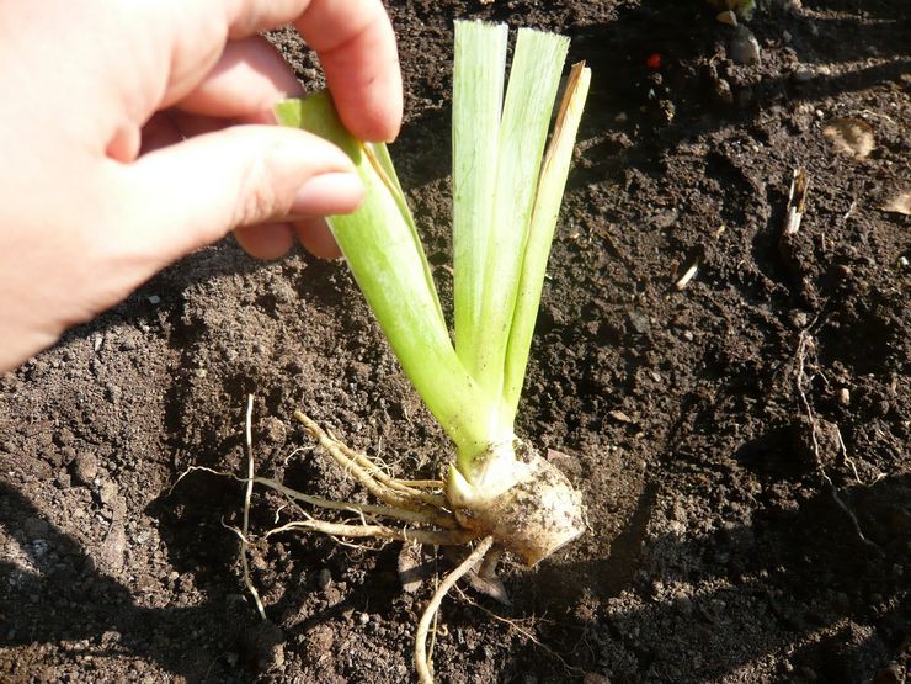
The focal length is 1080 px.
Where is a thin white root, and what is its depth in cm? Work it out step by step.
Location: (336, 503)
Opposite edges: (184, 471), (457, 525)
Size in pixels = √((457 − 184)² + (525 − 471)²) = 278 px
Real size ≈ 7.2 cm
Depth = focal length × real size ÷ size in pixels = 1080 × 7.2 ÷ 278 = 28.0 cm
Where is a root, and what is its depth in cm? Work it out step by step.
Location: (814, 428)
Opposite edges: (802, 332), (868, 546)
Size in pixels = √((868 − 802)² + (546 − 332)²) = 224 px
Real size ≈ 6.5 cm
Depth = focal length × real size ÷ size in pixels = 1080 × 6.5 ÷ 224 = 31.3 cm
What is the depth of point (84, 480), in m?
0.303
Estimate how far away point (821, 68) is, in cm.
36.0
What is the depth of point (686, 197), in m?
0.336
